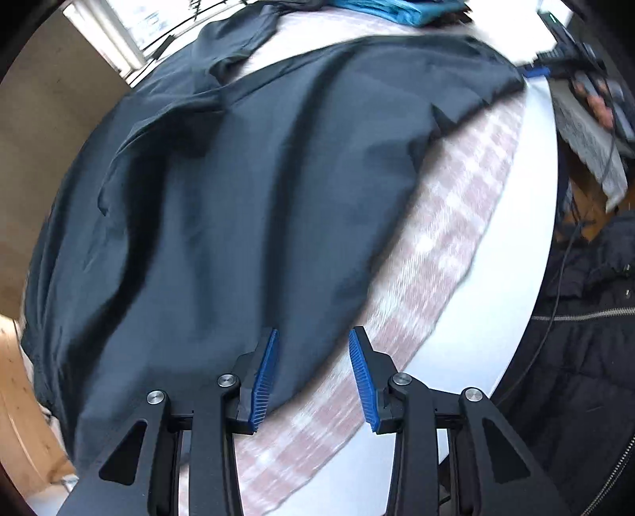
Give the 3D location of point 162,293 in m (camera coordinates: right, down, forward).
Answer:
(-0.131, 0.020, 0.182)

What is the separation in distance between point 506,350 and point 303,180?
236 millimetres

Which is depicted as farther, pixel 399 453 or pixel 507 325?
pixel 507 325

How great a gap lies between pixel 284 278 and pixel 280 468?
0.541ft

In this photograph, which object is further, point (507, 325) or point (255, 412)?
point (507, 325)

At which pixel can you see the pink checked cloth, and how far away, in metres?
(449, 246), 0.183 metres

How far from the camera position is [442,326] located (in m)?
0.172

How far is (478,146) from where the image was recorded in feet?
0.661

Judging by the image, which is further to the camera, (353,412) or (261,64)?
(261,64)

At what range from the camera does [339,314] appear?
166 mm

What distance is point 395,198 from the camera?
0.176 m

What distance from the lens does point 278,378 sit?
160 millimetres

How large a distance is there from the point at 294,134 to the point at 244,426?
206 millimetres

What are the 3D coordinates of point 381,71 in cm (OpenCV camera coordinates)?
(7.7, -22.6, 20.4)

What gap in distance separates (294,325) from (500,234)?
0.207 m

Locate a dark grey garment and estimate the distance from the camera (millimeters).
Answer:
(238, 206), 190 millimeters

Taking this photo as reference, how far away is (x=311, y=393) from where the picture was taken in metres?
0.167

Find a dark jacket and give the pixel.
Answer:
[587,318]

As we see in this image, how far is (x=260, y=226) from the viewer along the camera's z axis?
0.585 ft

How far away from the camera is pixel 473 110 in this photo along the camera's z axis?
20.7cm

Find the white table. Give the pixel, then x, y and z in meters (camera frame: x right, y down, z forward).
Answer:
[512,302], at (0.184, 0.030, 0.171)
